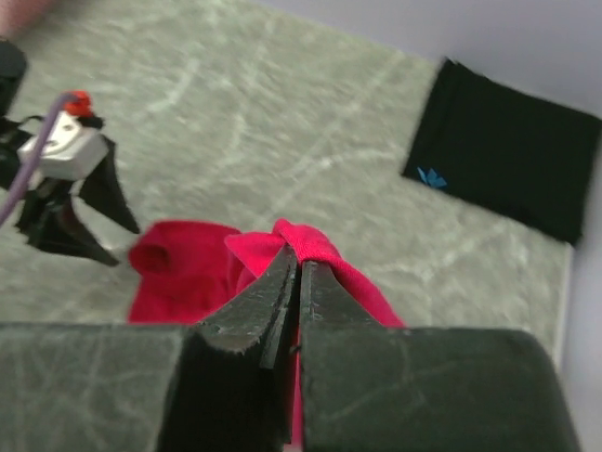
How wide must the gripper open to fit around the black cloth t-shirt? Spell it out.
Twenty-seven centimetres

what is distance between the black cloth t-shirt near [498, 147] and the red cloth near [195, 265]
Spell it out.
Forty-eight centimetres

